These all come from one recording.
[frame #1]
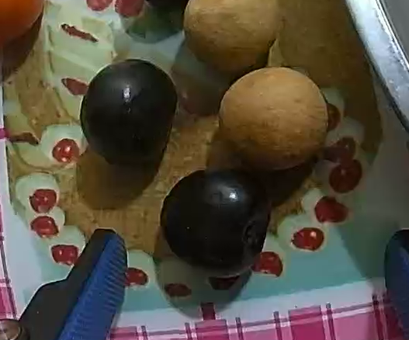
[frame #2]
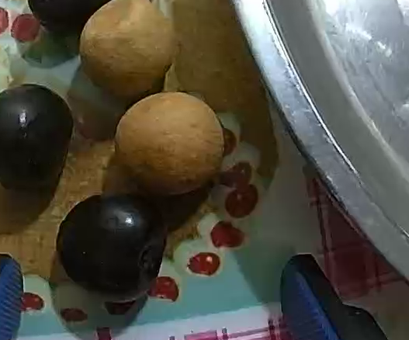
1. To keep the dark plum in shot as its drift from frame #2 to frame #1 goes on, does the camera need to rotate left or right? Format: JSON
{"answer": "right"}
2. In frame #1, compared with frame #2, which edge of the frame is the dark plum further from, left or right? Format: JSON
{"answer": "left"}
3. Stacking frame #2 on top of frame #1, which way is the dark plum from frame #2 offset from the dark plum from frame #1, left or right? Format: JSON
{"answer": "left"}
